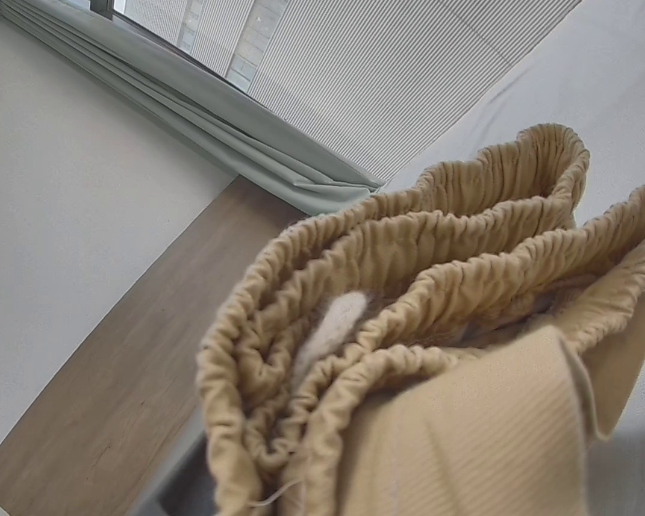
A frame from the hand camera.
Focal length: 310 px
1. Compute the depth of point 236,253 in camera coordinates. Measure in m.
That's 1.135 m.
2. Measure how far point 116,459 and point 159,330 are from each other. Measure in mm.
It's about 408 mm.
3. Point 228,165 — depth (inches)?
Around 46.7 in.
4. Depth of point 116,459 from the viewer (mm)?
About 655 mm from the camera.
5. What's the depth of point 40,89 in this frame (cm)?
That's 100.3 cm.
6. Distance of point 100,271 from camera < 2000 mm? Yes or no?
Yes.
